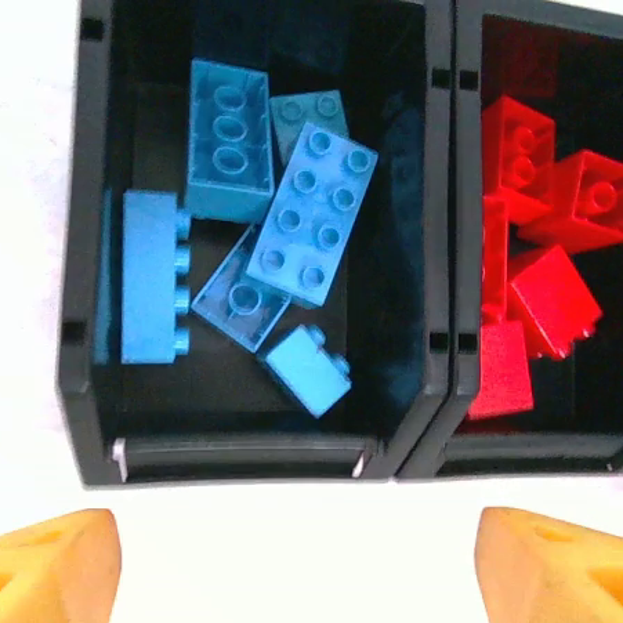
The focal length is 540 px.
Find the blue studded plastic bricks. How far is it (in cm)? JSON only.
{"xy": [272, 249], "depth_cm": 19.7}
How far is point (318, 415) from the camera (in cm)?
21.5
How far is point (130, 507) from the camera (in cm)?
23.1
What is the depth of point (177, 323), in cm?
23.5
